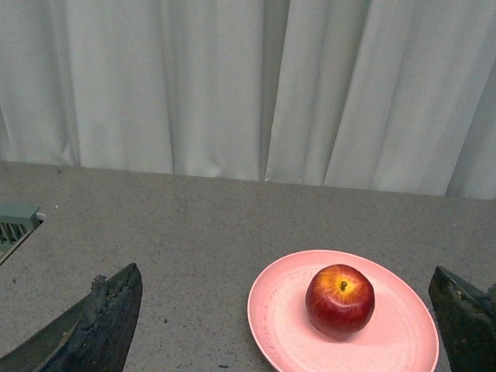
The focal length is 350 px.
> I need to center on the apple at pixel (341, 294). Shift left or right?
right
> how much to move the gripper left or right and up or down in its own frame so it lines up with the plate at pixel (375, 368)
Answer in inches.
5.1 in to the right, 10.8 in down
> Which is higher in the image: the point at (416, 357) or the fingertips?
the fingertips
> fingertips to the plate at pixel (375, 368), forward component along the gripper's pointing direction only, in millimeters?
roughly 166 mm
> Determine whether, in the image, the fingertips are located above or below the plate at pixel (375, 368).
above
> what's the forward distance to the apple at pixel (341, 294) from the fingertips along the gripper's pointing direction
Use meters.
roughly 0.211 m
